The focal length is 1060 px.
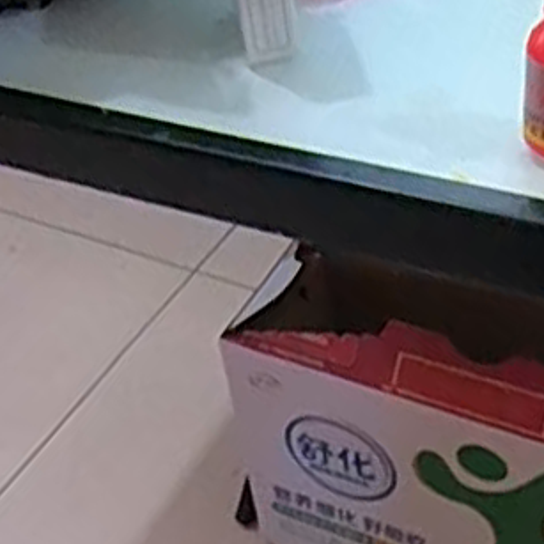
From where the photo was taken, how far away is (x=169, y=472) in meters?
0.89

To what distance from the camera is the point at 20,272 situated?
1.09 metres

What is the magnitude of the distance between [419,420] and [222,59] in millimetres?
289

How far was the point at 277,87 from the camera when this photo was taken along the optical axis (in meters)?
0.41

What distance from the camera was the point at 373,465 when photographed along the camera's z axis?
26.99 inches

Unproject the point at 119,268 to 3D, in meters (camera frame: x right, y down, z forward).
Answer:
(-0.151, -0.004, 1.075)

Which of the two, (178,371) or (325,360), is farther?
(178,371)

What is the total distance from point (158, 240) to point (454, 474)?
1.713ft

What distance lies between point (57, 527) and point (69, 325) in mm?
228

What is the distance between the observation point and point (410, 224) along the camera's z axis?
39.5cm

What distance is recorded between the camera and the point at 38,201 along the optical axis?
3.728ft

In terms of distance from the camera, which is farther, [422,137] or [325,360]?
[325,360]

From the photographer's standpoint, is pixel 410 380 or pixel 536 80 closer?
pixel 536 80

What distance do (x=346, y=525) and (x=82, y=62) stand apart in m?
0.42

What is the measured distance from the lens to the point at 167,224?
108.5 centimetres

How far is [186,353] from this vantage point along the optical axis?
0.97 metres

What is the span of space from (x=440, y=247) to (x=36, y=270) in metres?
0.76

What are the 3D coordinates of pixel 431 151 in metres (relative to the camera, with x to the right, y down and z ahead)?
(0.055, -0.042, 0.365)

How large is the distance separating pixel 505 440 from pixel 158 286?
20.15 inches

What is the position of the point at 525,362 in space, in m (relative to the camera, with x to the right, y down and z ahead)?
(0.140, 0.050, 0.579)

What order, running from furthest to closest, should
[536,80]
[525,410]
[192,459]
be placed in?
1. [192,459]
2. [525,410]
3. [536,80]

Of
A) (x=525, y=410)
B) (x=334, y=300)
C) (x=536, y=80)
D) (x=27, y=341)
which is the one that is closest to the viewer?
(x=536, y=80)

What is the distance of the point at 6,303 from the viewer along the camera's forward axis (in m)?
1.07
